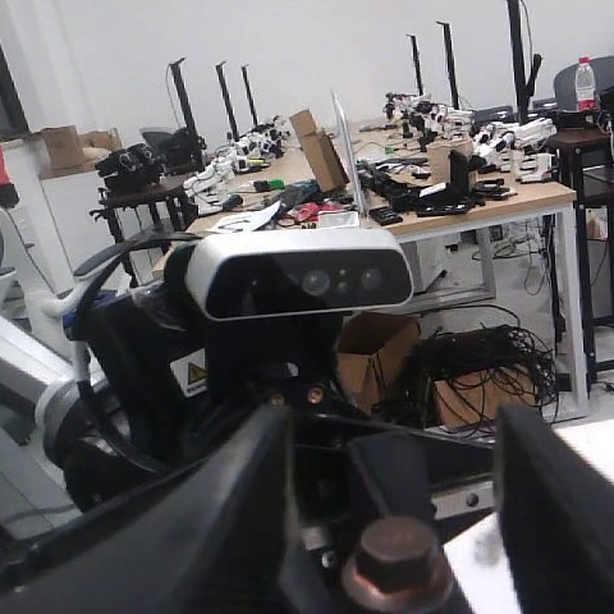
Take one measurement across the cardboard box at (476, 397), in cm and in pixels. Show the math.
Actual span ≈ 31.4 cm
Opposite edges: (436, 407), (532, 385)
Apparent span = √((532 - 436)² + (407 - 385)²) = 98 px
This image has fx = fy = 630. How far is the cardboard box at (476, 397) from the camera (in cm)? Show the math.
Distance = focal length × actual span / apparent span = 630 × 31.4 / 98 = 201.9 cm
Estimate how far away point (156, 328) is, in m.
0.26
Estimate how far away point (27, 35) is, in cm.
391.0
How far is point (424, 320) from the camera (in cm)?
294.6
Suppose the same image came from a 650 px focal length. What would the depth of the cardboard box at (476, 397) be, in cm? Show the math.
Distance = focal length × actual span / apparent span = 650 × 31.4 / 98 = 208.3 cm
